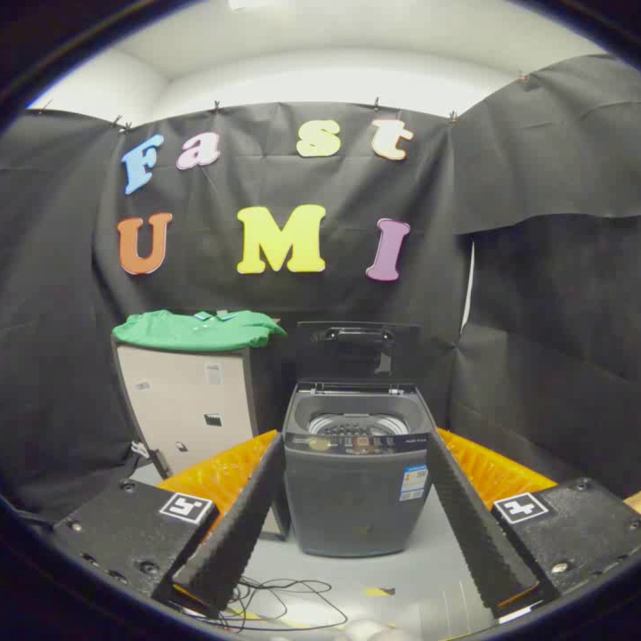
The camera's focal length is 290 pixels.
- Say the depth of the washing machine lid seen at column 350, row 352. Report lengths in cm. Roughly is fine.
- About 82 cm.
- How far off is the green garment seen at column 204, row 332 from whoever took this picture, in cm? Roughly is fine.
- About 54 cm.
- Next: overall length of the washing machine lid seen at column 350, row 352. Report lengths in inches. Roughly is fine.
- About 14 in.
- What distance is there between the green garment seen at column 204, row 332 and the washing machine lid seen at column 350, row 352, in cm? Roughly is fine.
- About 41 cm.
